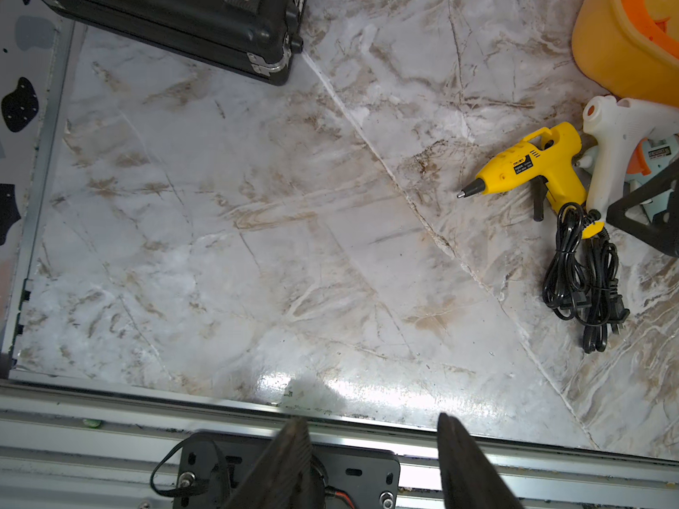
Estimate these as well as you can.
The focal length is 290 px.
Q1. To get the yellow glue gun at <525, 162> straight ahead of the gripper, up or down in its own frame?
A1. Up.

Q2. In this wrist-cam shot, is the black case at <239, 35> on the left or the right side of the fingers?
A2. Left.

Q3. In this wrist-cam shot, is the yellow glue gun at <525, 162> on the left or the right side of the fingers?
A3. Right.

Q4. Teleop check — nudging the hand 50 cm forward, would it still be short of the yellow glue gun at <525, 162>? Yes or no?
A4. No.

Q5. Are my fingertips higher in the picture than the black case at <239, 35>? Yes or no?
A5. No.

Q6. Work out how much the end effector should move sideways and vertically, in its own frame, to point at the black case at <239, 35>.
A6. Left: 103 mm, up: 137 mm.

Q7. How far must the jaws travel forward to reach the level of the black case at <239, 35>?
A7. 211 mm.

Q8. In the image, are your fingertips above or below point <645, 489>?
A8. Above.

